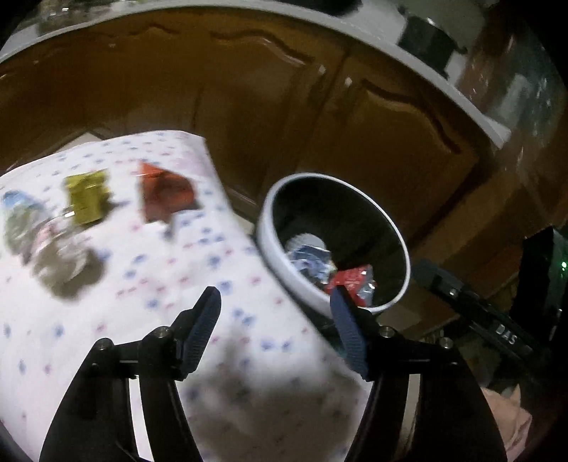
Operator: Taking 60 mm as the threshold, is the surface at (104, 318) beyond it from the camera? Answer in JSON.
Robot: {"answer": true}
Operator: Taking 530 mm as the threshold, is the surface at (323, 192) beyond it from the camera? Answer in JSON.
Robot: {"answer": false}
Operator: Taking 700 mm as the threshold, is the surface at (370, 156) beyond it from the camera? Answer in JSON.
Robot: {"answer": false}
Operator: Taking 1000 mm as the threshold, is the surface at (203, 135) beyond it from the camera? Answer in JSON.
Robot: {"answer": false}
